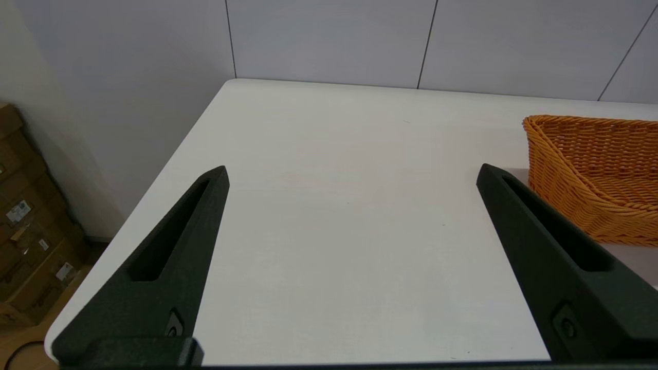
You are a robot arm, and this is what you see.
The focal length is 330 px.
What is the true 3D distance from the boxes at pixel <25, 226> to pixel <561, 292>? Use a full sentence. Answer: From the boxes at pixel <25, 226> to pixel <561, 292> it is 111.0 cm.
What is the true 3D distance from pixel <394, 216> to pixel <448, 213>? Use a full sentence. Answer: From pixel <394, 216> to pixel <448, 213> it is 7.4 cm.
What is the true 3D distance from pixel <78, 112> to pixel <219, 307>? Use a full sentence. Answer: From pixel <78, 112> to pixel <219, 307> it is 67.2 cm.
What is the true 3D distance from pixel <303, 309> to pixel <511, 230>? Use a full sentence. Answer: From pixel <303, 309> to pixel <511, 230> it is 24.7 cm.
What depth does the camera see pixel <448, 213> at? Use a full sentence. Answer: The distance from the camera to pixel <448, 213> is 43.0 cm.
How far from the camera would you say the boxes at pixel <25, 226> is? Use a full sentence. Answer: The boxes at pixel <25, 226> sits 81.9 cm from the camera.
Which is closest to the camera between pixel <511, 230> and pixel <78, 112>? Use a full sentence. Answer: Of the two, pixel <511, 230> and pixel <78, 112>, the one nearest the camera is pixel <511, 230>.
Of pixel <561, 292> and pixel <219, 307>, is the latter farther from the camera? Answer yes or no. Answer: Yes
